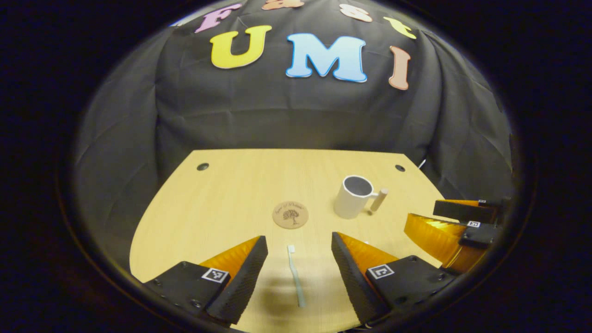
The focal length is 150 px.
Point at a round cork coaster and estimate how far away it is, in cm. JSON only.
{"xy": [290, 212], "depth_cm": 36.7}
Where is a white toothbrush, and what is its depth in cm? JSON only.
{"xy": [290, 246], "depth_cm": 28.3}
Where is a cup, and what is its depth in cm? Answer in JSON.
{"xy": [356, 185], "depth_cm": 37.6}
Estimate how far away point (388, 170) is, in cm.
58.0
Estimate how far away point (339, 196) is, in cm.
35.7
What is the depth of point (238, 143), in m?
0.759
